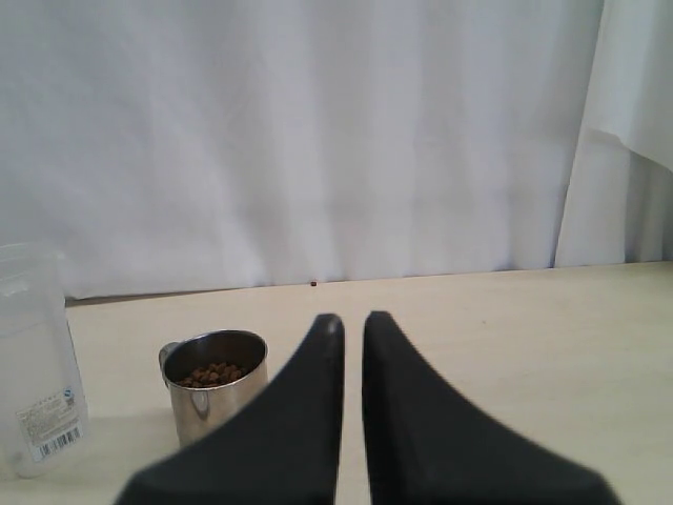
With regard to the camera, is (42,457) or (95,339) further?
(95,339)

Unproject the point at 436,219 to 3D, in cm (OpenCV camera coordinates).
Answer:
(14.0, -1.8, 71.7)

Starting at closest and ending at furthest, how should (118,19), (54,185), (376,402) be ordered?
1. (376,402)
2. (118,19)
3. (54,185)

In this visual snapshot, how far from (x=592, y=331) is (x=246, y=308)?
409 millimetres

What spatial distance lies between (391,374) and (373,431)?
0.017 meters

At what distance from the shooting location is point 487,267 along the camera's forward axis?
75.1 cm

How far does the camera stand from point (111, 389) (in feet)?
1.699

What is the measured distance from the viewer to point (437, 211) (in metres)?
0.713

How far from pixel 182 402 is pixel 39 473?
0.135 meters

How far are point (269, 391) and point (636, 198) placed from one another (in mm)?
783

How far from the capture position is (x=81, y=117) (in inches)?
24.80

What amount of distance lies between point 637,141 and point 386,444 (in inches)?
28.93

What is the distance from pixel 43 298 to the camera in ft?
1.288

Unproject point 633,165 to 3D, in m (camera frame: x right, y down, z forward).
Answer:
(0.405, -0.091, 0.711)

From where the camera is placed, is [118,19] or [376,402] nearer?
[376,402]

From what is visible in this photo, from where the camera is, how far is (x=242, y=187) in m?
0.675

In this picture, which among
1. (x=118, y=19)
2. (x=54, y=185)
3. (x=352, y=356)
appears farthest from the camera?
(x=54, y=185)

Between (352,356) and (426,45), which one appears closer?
(352,356)

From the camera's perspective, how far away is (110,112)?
2.069 ft

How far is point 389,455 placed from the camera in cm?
7.4

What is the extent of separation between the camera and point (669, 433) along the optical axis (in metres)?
0.428

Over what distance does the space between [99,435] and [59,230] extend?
0.317m

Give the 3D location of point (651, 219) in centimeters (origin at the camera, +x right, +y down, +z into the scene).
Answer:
(45.0, -1.9, 74.6)
